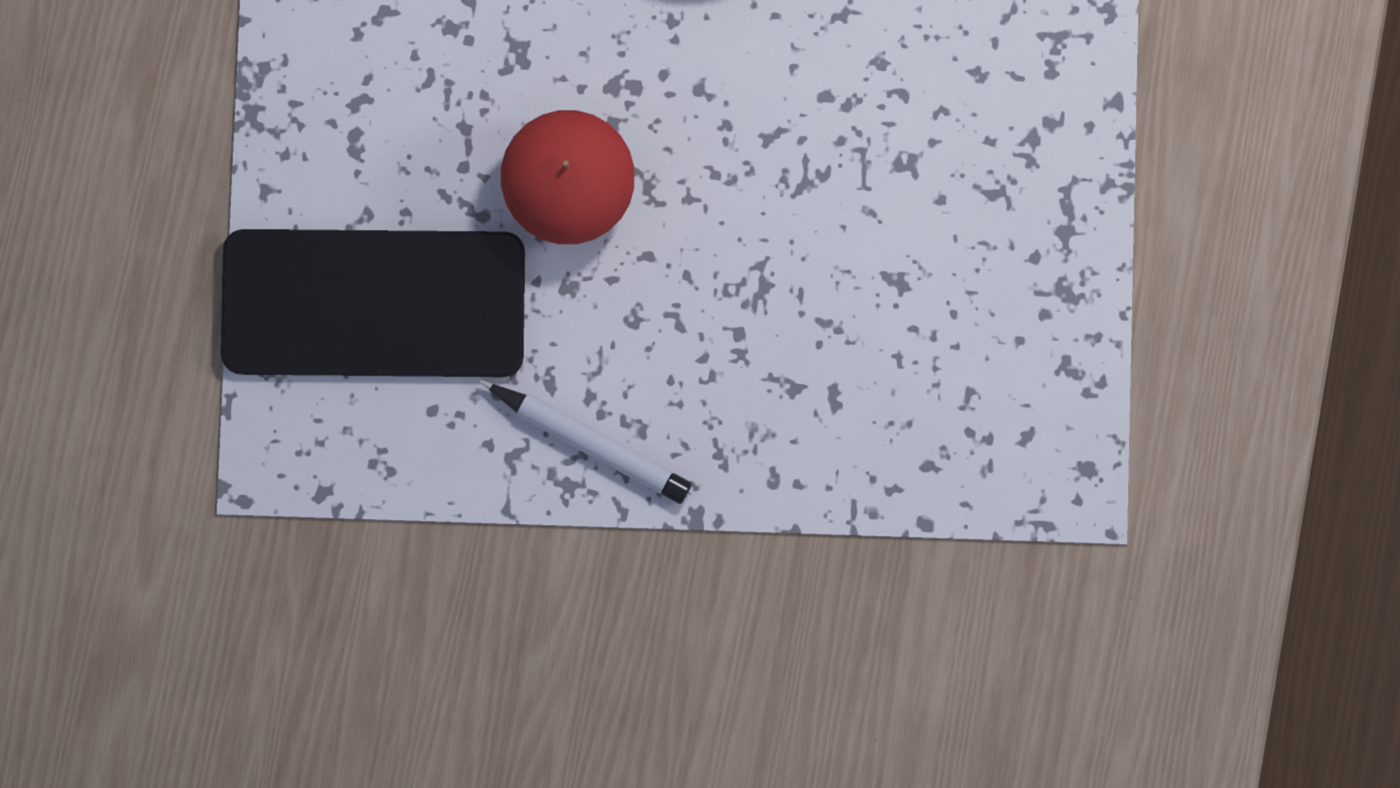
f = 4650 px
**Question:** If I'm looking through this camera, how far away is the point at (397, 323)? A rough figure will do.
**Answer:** 7 ft.

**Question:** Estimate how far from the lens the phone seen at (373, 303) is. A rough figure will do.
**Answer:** 7 ft.

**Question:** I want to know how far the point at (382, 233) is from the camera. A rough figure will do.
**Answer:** 7 ft.

